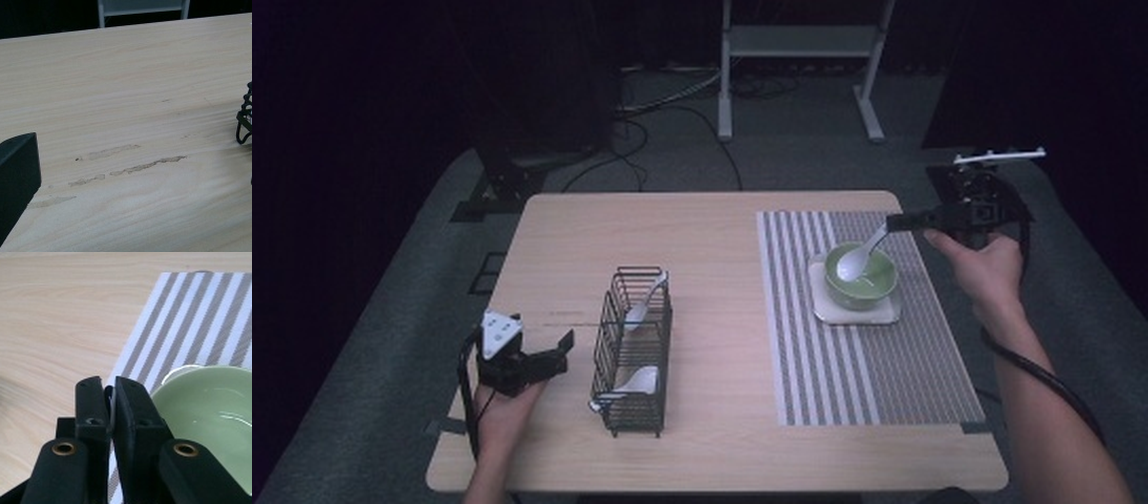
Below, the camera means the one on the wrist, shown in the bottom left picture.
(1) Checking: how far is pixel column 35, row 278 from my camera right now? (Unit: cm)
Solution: approx. 55.1 centimetres
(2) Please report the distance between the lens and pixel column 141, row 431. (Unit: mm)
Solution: approx. 77 millimetres
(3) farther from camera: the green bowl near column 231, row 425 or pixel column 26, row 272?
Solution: pixel column 26, row 272
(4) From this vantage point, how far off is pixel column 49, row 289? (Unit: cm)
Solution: approx. 51.5 centimetres
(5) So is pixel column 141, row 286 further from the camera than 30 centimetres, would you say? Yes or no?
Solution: yes
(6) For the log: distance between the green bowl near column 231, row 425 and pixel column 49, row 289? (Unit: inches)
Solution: approx. 15.1 inches
